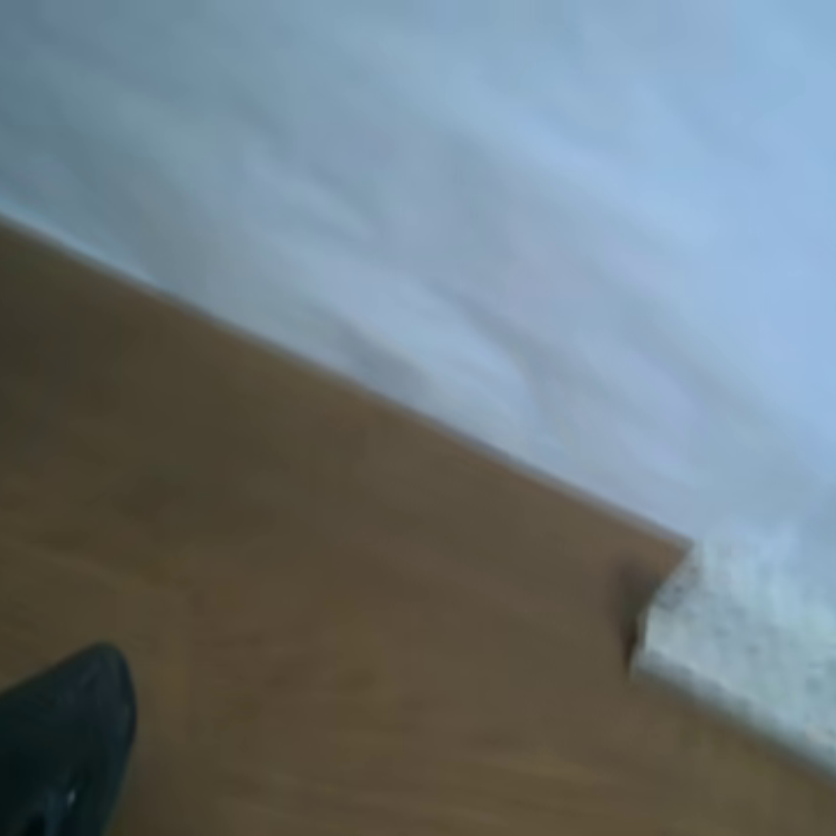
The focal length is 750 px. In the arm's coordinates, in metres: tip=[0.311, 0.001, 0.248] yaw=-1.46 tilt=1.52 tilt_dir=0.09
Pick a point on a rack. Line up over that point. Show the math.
Rack: at (788, 651)
Spot straight below the gripper: below the picture
Gap right in the picture ≈ 0.267 m
Gap up in the picture ≈ 0.264 m
Picture right, in the arm's axes = (cos(yaw), sin(yaw)) = (cos(-1.46), sin(-1.46)) = (0.111, -0.994)
Picture up, in the arm's axes = (-sin(yaw), cos(yaw)) = (0.994, 0.111)
Move = gap right × picture right + gap up × picture up = 0.267 × (0.111, -0.994) + 0.264 × (0.994, 0.111) = (0.292, -0.236) m
New position = tip + move = (0.311, 0.001) + (0.292, -0.236) = (0.603, -0.235) m
Distance to move = √(0.292² + (-0.236)²) = 0.375 m
Lined up before moving (within 0.02 m)? 0.375 ≥ 0.02, so no
